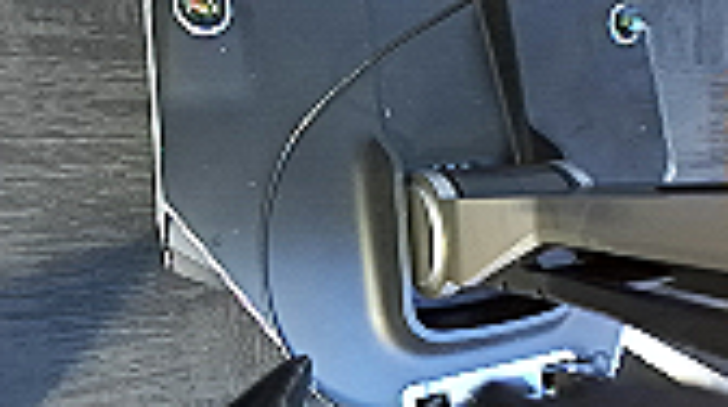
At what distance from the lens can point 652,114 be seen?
1.795ft

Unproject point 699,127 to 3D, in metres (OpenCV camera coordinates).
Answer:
(0.855, -0.218, 0.969)

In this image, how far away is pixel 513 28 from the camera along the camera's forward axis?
49.9 cm

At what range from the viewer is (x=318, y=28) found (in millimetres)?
425

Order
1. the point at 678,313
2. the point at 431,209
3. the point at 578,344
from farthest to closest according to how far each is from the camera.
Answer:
1. the point at 578,344
2. the point at 431,209
3. the point at 678,313

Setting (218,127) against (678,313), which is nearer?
(678,313)

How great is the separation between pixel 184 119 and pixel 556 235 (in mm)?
339

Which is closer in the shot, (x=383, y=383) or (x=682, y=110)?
(x=383, y=383)

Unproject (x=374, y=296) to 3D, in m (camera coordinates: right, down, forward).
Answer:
(0.016, 0.085, 0.401)

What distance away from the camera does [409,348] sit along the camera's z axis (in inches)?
16.11

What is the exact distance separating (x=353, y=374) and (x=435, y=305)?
0.425ft

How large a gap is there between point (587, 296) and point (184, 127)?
0.365 meters

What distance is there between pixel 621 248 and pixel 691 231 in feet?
0.116

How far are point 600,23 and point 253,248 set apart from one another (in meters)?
0.549

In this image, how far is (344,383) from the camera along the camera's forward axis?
39.5 cm

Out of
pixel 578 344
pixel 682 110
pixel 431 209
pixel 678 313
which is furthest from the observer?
pixel 682 110

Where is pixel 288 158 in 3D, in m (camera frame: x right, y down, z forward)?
(-0.073, -0.058, 0.400)

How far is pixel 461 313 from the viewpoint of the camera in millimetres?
447

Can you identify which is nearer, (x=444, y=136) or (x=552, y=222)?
(x=552, y=222)

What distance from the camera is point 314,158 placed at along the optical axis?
40.7cm

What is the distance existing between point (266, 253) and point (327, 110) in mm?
164

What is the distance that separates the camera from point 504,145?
0.503 metres

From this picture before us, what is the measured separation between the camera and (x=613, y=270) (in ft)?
0.879
